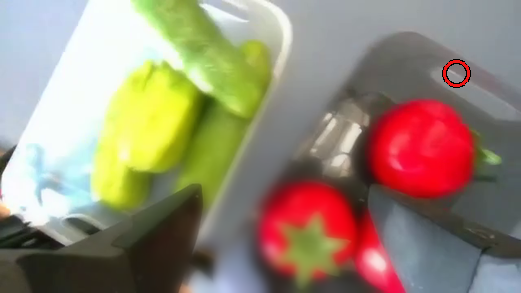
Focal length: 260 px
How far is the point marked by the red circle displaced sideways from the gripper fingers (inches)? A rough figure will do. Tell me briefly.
Approximately 6 inches right.

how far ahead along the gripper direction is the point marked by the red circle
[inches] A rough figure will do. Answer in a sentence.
The point marked by the red circle is 5 inches ahead.

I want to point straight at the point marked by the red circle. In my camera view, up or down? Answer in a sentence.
It's up.

